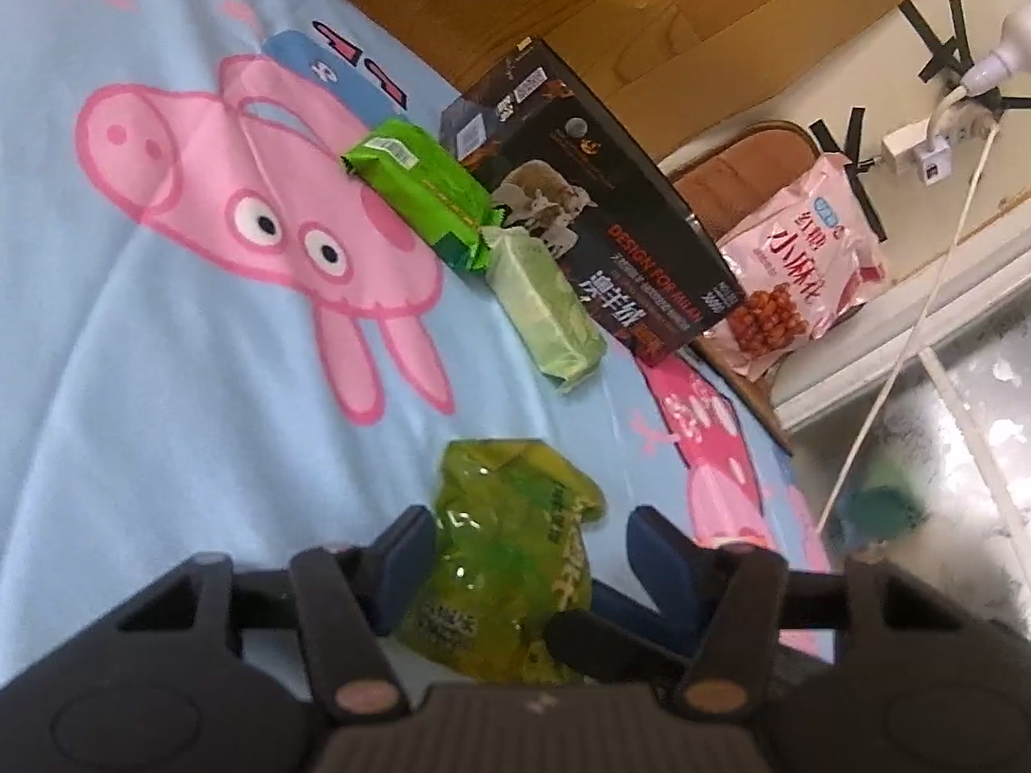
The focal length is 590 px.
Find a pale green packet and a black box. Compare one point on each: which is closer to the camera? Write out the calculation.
Pale green packet: at (543, 307), depth ~ 24.6 cm
Black box: at (591, 212), depth ~ 29.6 cm
Comparison: 24.6 < 29.6
Closer to the camera: pale green packet
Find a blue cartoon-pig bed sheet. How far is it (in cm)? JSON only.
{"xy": [52, 394], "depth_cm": 8.7}
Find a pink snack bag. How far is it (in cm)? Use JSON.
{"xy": [797, 268], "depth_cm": 52.1}
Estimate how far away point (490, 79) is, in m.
0.320
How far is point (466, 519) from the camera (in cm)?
15.5
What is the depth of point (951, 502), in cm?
60.3
